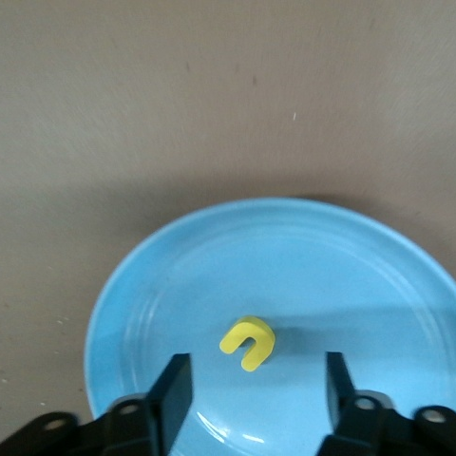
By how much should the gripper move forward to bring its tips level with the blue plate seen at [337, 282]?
1.7 centimetres
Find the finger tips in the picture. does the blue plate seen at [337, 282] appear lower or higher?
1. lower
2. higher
2
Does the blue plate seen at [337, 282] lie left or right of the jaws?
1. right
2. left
1
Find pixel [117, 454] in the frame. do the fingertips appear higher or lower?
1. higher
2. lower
1
